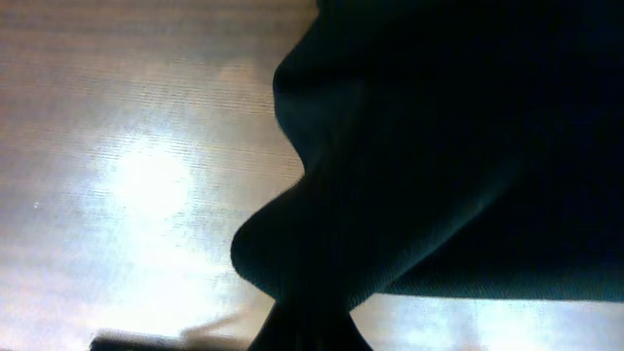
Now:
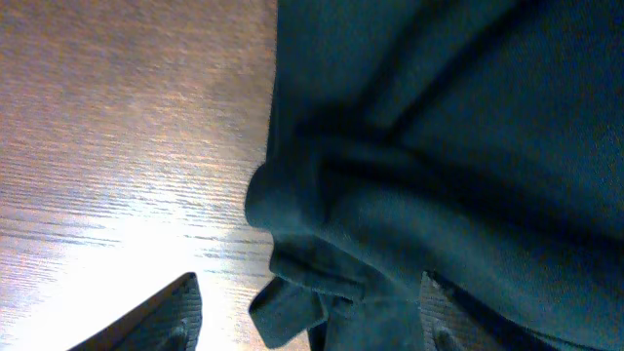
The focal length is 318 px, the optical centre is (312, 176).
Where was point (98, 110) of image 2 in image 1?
out of view
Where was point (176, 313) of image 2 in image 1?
on the gripper
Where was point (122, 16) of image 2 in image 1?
out of view
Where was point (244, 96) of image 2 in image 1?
out of view
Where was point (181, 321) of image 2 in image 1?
on the gripper
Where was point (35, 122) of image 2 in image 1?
out of view
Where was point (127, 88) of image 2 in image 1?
out of view
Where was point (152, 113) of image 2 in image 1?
out of view
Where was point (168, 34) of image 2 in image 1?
out of view
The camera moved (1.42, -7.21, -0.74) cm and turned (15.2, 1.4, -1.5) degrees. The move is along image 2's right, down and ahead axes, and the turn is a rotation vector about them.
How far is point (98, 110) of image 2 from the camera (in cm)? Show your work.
Same point in image 1: out of view, so can't triangulate
Depth by eye: about 15.3 cm
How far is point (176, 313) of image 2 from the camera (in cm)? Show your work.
Same point in image 1: it moves with the camera, so can't triangulate
Depth by eye: about 7.9 cm
